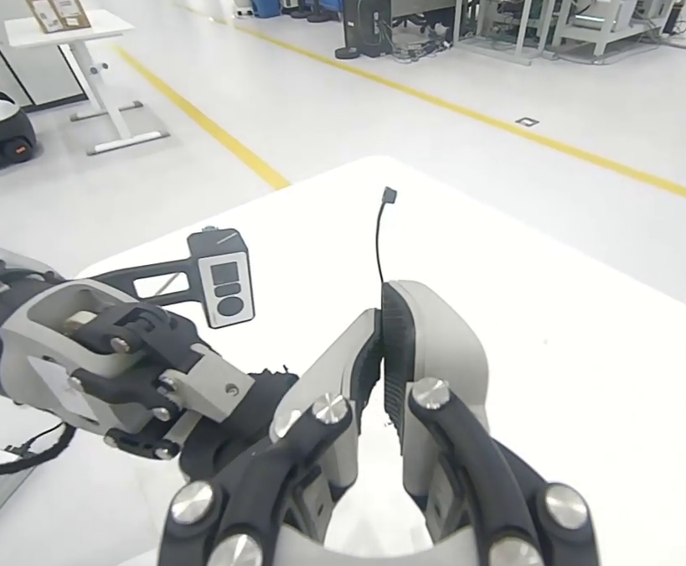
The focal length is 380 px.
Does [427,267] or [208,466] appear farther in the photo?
[427,267]

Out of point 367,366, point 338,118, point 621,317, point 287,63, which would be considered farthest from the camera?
point 287,63

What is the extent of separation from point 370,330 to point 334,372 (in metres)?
0.021

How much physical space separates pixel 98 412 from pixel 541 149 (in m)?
2.530

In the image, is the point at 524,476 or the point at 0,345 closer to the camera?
the point at 524,476

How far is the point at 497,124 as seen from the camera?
2464 millimetres

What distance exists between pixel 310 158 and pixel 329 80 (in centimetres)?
141.4

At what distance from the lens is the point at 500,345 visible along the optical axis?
0.414m

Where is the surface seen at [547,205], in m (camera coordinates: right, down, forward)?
(1.029, -0.384, 1.780)

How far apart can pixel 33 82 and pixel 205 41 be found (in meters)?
1.936

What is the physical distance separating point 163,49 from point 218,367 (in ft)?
17.050

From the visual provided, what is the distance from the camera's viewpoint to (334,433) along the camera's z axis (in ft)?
0.260

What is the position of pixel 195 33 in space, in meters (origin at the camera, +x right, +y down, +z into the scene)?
(-1.661, -2.860, 4.712)

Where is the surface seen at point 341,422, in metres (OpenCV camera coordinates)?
(0.000, 0.031, 0.081)

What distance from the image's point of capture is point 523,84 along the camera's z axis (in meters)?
2.909

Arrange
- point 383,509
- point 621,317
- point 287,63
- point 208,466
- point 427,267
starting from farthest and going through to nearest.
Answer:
point 287,63, point 427,267, point 621,317, point 383,509, point 208,466

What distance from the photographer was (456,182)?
201.0cm

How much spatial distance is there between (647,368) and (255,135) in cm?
267.3

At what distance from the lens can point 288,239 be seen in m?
0.602

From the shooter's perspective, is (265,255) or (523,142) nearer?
(265,255)

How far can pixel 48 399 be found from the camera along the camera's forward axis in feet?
0.610

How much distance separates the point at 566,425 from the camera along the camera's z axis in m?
0.336

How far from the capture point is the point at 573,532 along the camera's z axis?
0.058 meters
